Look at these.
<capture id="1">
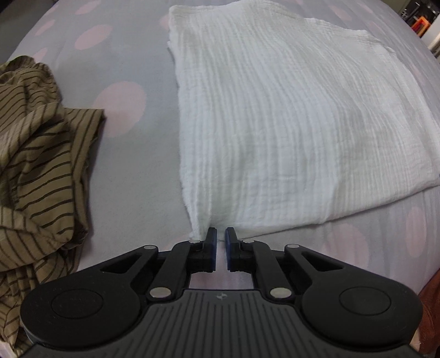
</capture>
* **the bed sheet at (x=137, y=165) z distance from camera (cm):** 16
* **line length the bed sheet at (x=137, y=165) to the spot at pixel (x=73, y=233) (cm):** 8
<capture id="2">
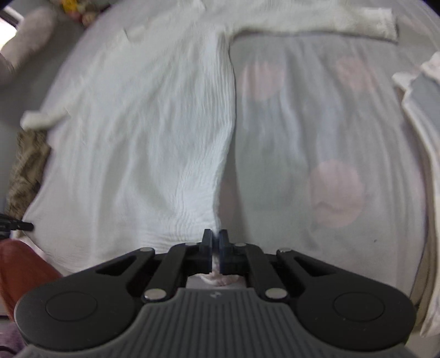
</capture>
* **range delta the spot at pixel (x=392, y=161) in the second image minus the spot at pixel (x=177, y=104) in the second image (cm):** -11
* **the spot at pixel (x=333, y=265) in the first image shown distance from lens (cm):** 8
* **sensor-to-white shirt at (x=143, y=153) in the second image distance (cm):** 29
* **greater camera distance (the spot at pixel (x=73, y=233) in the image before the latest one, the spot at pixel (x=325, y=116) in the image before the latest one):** spot at pixel (x=325, y=116) in the image before the latest one
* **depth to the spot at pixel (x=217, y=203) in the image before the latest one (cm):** 14
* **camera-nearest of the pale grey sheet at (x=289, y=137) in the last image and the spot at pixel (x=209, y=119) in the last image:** pale grey sheet at (x=289, y=137) in the last image
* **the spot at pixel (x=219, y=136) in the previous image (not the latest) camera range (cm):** 15
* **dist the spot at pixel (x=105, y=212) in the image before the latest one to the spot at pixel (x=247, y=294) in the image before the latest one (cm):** 13
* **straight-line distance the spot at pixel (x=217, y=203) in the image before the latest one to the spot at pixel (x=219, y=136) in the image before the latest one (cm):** 5
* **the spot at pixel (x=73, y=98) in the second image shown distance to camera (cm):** 42
